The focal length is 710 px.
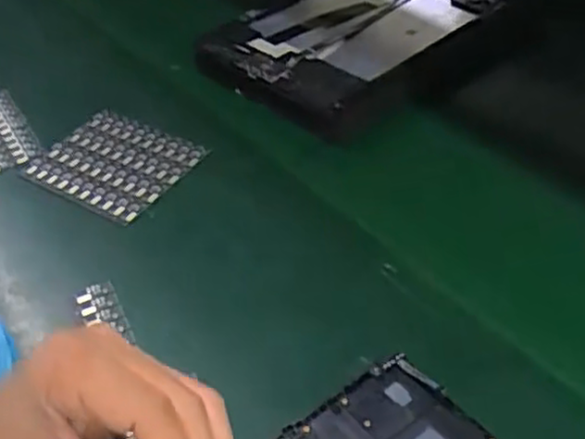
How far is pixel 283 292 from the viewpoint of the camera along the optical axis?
382mm

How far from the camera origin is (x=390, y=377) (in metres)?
0.320

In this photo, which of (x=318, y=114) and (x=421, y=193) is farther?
(x=318, y=114)

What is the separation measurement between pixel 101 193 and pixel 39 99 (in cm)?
33.1

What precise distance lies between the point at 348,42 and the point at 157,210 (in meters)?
0.221

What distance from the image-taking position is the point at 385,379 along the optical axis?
320mm

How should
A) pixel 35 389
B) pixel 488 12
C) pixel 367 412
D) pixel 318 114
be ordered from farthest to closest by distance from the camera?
pixel 488 12 → pixel 318 114 → pixel 367 412 → pixel 35 389

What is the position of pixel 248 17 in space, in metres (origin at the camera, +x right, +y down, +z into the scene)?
(-0.038, -0.174, 0.622)

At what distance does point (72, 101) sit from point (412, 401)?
0.525m

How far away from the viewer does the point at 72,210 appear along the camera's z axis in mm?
453

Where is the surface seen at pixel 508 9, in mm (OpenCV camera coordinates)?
(175, -170, 594)

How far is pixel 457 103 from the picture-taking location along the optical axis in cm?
60.4

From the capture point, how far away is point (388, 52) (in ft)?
1.721

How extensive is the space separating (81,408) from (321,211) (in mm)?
222

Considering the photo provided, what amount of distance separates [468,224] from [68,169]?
264mm

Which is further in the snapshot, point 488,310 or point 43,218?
point 43,218

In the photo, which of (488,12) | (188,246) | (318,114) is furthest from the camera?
(488,12)

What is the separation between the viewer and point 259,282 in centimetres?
38.7

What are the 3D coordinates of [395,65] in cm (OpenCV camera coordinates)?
(7.4, -11.1, 52.5)

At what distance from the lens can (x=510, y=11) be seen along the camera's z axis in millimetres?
594

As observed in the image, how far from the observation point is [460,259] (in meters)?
0.409

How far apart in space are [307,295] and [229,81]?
239 mm

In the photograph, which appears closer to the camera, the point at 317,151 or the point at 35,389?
the point at 35,389
